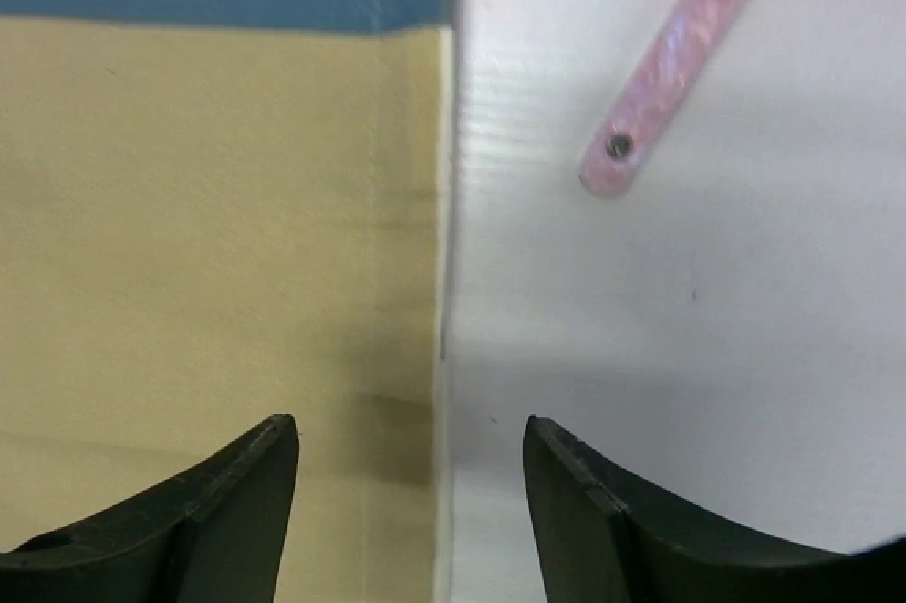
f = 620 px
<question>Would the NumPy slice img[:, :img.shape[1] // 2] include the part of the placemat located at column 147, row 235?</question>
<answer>yes</answer>
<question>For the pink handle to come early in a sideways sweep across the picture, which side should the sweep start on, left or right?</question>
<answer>right</answer>
